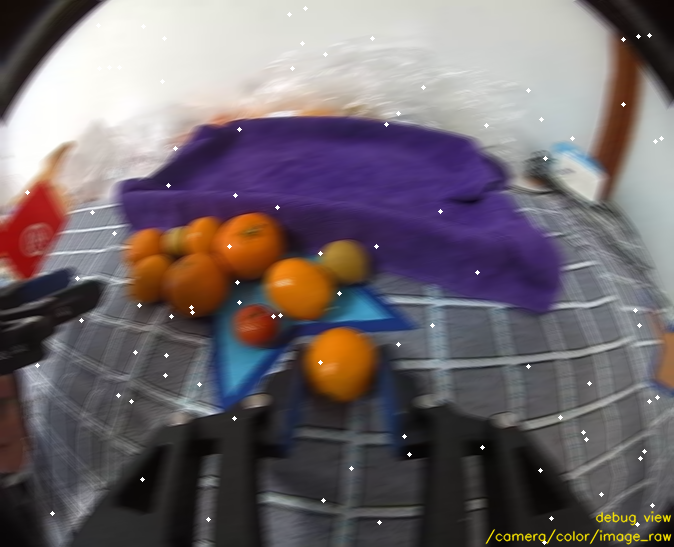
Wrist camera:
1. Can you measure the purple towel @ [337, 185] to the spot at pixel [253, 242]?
Estimated: 115 mm.
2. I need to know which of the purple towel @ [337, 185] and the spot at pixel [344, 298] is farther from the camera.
The purple towel @ [337, 185], by depth.
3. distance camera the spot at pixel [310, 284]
Approximately 129 mm.
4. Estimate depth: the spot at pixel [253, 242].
Roughly 141 mm.
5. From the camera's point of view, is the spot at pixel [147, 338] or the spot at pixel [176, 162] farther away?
the spot at pixel [176, 162]
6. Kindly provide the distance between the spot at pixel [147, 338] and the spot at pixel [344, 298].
About 130 mm.
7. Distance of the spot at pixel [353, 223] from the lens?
146 mm, roughly.
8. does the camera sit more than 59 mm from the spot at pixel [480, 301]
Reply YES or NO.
YES
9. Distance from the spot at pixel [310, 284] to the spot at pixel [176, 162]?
Best guess: 247 mm.
